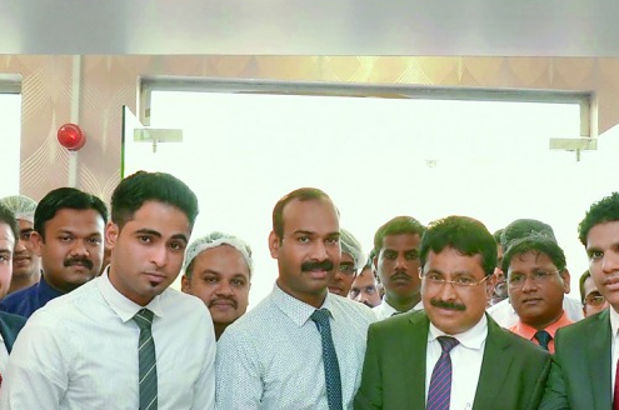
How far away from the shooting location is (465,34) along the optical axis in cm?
396

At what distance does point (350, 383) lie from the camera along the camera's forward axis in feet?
12.3

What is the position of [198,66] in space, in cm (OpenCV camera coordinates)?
(-87, -109, 902)

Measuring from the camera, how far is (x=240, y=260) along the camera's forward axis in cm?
481

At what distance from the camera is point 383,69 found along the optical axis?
8.95 metres

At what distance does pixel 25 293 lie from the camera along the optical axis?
464 cm

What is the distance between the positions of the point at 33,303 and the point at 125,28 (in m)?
1.22

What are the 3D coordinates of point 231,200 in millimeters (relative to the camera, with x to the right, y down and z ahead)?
(-604, -30, 8921)

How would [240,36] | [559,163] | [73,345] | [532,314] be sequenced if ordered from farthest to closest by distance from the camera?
[559,163] → [532,314] → [240,36] → [73,345]

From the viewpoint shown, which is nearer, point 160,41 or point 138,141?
point 160,41

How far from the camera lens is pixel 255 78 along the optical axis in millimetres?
9074

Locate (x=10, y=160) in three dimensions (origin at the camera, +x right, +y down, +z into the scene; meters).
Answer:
(-2.37, -0.34, 9.18)

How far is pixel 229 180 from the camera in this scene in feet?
29.3

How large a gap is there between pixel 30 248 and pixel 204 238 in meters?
0.87

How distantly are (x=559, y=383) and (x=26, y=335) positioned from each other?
5.38ft

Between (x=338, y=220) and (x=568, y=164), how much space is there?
5305mm

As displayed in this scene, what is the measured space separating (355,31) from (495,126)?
531cm

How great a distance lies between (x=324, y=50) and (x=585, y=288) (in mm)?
2868

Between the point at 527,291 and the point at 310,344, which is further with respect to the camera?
the point at 527,291

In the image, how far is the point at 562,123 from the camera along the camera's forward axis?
9.10m

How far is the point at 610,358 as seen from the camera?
3.43 metres

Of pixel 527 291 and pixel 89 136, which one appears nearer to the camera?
pixel 527 291

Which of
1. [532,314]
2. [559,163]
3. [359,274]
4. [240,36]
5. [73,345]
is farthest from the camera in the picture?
[559,163]
